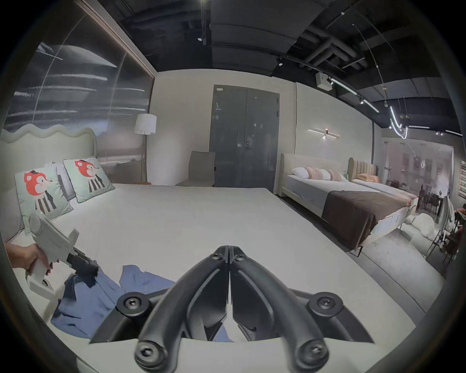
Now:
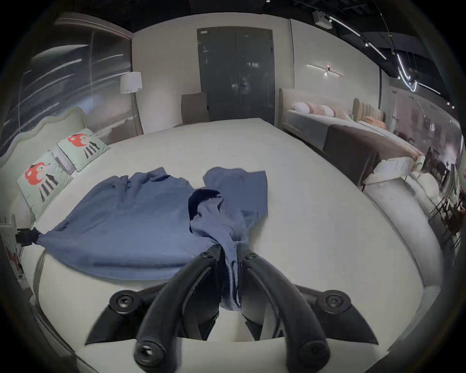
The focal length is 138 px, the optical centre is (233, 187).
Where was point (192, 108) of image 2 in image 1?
[199, 166]
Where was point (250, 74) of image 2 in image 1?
[255, 134]
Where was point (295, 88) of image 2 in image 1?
[296, 153]
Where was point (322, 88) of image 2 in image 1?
[320, 151]
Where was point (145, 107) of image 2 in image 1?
[154, 151]
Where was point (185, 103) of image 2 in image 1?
[193, 160]
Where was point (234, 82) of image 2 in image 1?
[240, 142]
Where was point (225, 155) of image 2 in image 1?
[244, 239]
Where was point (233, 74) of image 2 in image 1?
[241, 135]
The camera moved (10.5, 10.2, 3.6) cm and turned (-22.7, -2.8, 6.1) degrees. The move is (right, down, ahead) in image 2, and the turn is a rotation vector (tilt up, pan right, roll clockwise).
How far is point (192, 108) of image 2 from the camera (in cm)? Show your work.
Same point in image 1: (199, 166)
Lens distortion: too large to triangulate
Estimated depth ≈ 161.9 cm
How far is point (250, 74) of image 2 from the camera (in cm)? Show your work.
Same point in image 1: (255, 134)
Lens distortion: too large to triangulate
Estimated depth ≈ 204.6 cm
